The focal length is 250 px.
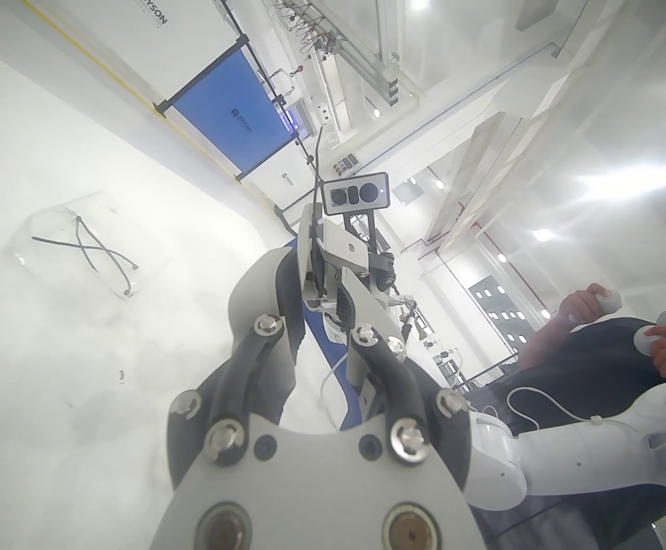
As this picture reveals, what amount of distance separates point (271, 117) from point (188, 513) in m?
3.913

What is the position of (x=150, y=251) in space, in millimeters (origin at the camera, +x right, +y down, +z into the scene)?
(-223, -30, 314)

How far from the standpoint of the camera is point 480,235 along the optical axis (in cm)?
685.1

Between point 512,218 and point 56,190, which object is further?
point 512,218

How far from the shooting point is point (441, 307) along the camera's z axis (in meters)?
6.746

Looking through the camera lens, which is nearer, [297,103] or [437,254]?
[297,103]

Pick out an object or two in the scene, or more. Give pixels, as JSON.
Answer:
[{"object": "clear plastic bag", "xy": [78, 244]}, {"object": "zip tie", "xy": [317, 161]}]

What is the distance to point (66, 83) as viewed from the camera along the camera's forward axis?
4.569 feet

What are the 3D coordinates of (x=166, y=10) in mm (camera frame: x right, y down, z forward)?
(-1343, -2256, 1894)

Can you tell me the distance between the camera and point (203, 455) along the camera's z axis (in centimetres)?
5.8

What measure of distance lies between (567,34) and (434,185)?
3593 millimetres

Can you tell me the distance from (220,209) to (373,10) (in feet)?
18.511

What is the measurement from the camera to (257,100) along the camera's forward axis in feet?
9.771

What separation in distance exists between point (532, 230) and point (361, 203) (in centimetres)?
696.6

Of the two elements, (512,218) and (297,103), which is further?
(512,218)

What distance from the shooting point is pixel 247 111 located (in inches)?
119.68

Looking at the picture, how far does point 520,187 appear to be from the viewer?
5.301 metres

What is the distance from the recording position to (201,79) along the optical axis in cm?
250.6
